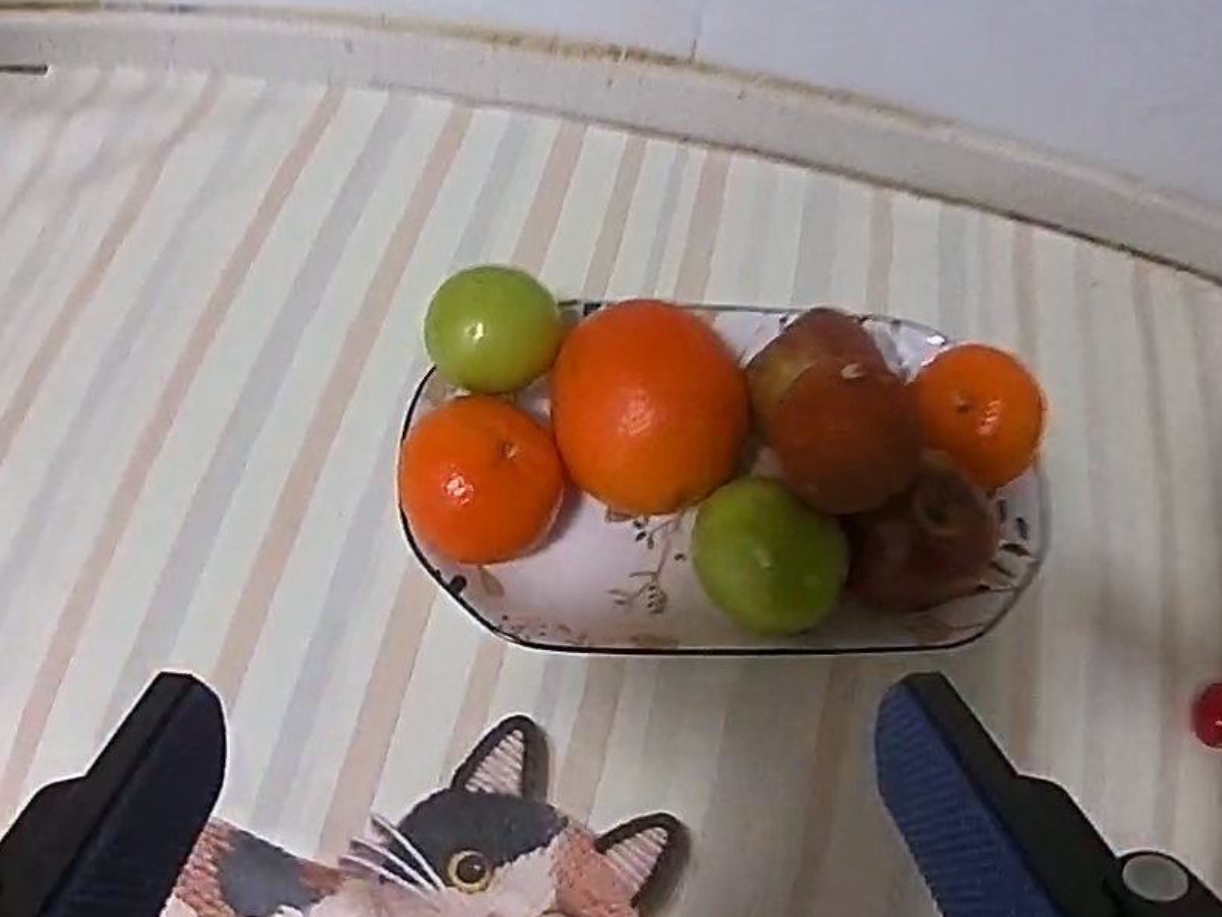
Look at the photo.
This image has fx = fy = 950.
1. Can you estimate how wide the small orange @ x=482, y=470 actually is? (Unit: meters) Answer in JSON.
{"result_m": 0.061}
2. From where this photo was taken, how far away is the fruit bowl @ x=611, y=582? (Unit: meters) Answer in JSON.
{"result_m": 0.374}
